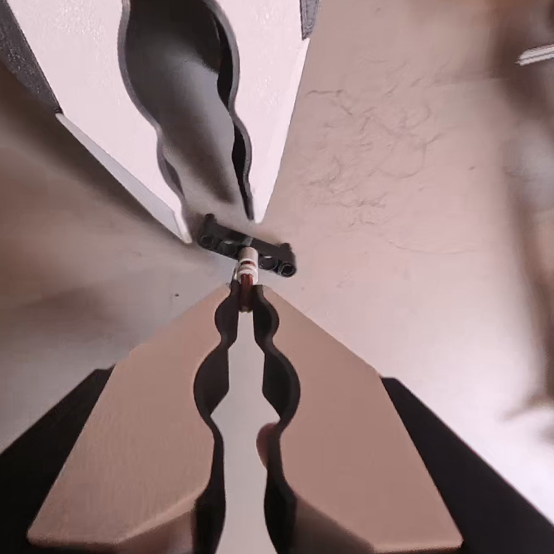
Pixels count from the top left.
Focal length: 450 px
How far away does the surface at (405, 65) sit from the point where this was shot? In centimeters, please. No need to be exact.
Estimated at 19 centimeters.
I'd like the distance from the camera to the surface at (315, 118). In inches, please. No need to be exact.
7 inches from the camera.
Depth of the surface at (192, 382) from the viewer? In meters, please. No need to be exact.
Estimated at 0.09 meters.
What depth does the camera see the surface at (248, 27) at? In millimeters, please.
Roughly 125 millimeters.
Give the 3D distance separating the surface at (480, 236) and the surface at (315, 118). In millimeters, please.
The distance is about 85 millimeters.
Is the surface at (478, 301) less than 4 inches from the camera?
No
